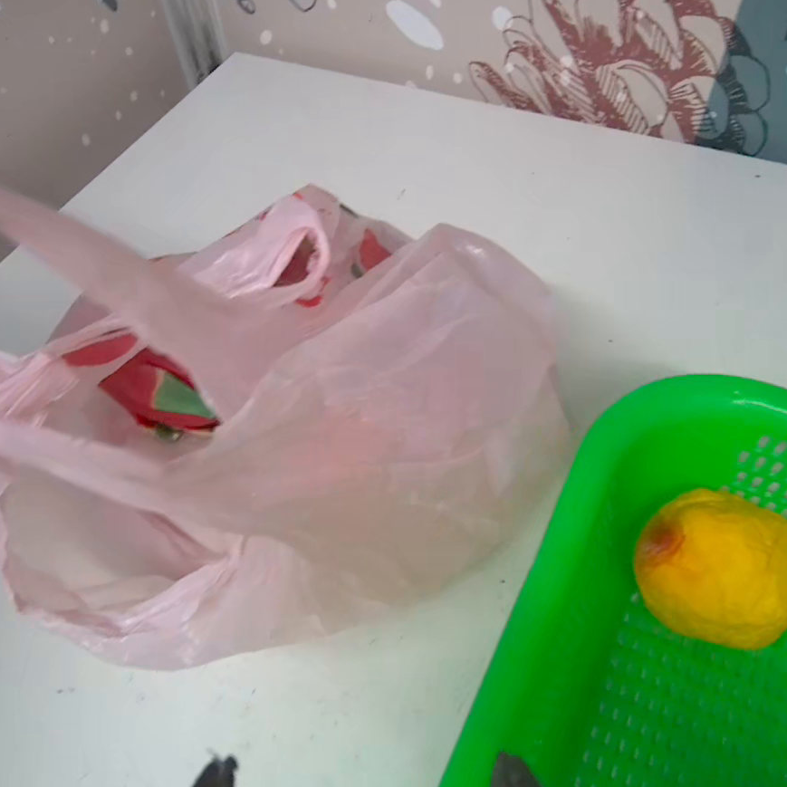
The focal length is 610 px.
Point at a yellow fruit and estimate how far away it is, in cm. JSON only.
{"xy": [718, 567], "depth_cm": 26.7}
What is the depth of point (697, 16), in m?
0.49
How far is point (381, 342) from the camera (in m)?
0.22
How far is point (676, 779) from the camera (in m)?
0.28
